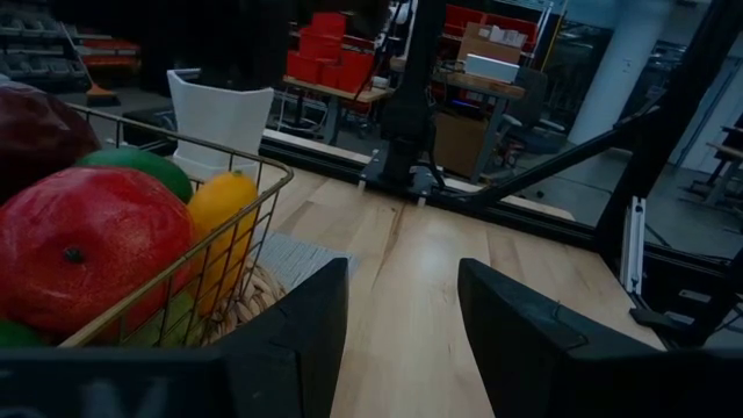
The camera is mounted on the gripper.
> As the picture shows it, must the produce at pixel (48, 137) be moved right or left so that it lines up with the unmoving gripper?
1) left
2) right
2
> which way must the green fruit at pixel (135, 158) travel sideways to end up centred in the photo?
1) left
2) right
2
